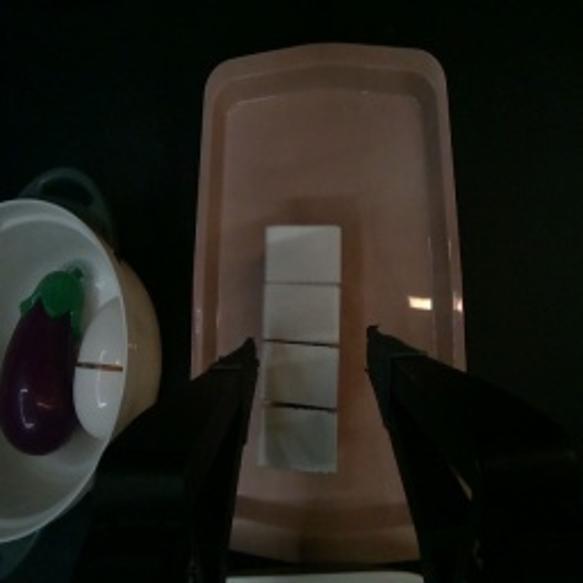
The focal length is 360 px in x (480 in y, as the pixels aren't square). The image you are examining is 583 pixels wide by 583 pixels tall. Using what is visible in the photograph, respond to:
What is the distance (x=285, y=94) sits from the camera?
245 millimetres

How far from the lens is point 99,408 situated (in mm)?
184

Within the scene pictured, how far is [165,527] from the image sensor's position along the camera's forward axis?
0.230 feet

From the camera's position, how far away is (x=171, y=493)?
0.230 ft

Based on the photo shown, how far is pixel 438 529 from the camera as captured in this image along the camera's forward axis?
0.326 feet

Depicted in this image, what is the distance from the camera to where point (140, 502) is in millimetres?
70

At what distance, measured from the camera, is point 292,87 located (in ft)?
0.804

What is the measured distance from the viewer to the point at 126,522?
0.070 meters
